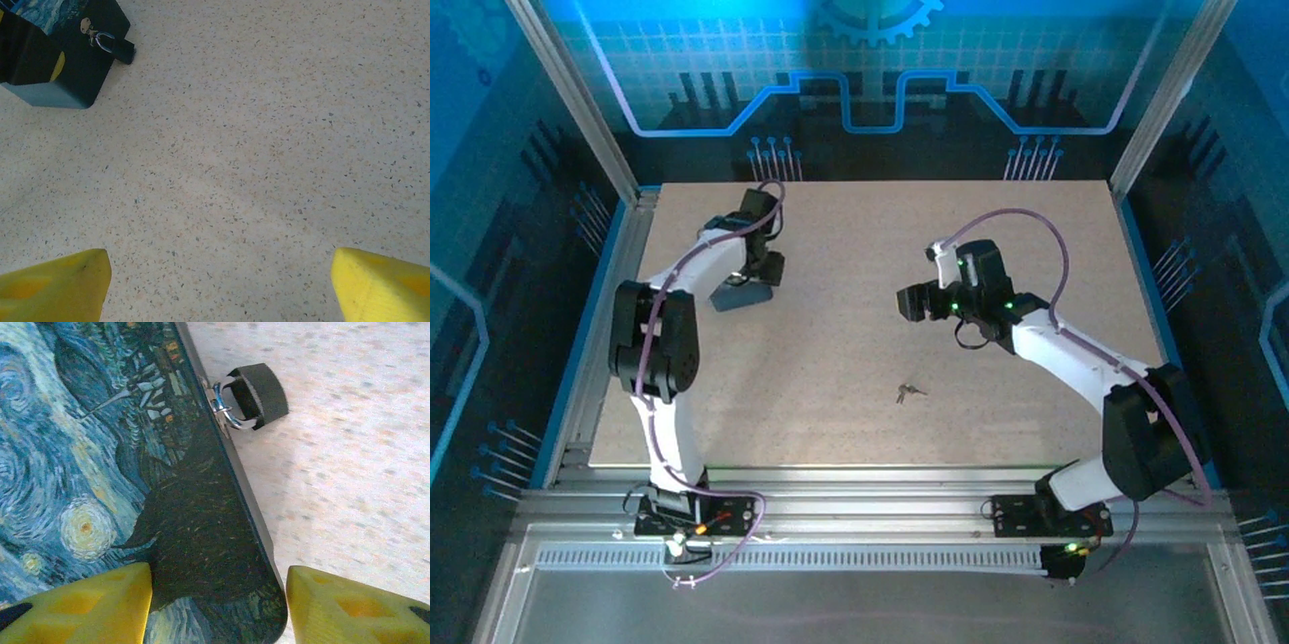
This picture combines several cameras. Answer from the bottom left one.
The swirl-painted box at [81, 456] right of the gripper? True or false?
false
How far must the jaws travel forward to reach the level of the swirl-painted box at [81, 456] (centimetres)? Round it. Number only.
2
